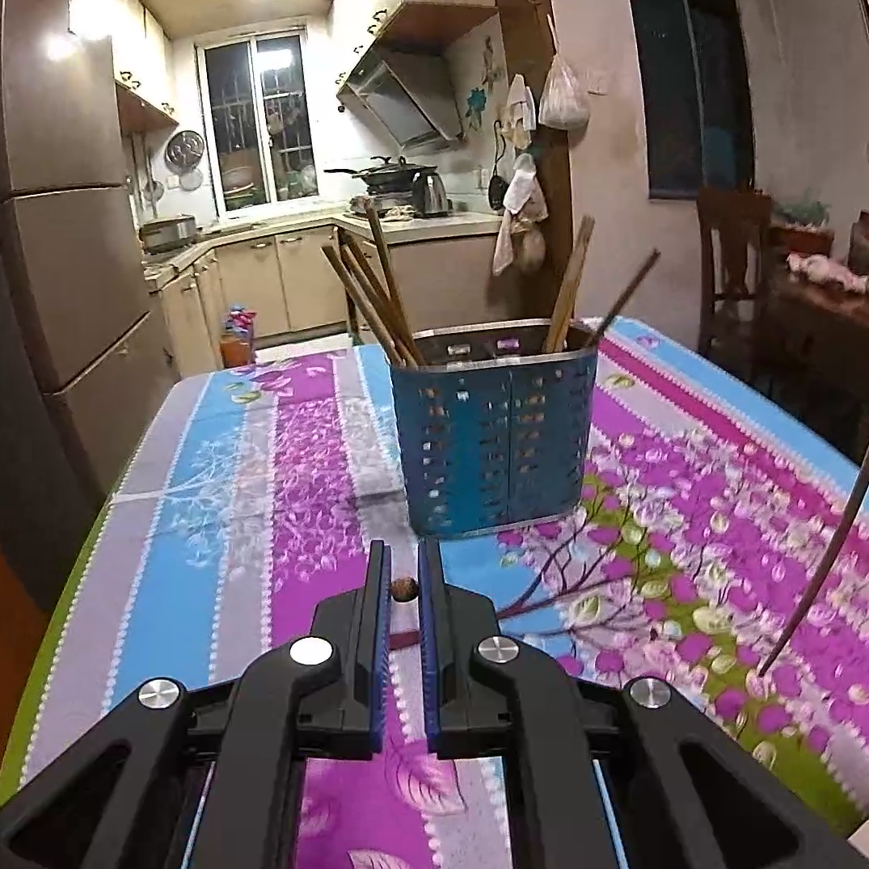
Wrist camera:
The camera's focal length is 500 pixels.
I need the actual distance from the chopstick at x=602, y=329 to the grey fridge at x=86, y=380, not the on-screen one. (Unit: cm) 86.8 centimeters
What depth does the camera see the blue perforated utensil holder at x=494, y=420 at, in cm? 33.1 centimeters
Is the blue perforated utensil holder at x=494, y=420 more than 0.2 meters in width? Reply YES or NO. NO
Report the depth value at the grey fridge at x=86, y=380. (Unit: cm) 79.4 centimeters
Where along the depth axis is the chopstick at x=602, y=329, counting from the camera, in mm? 324 millimeters
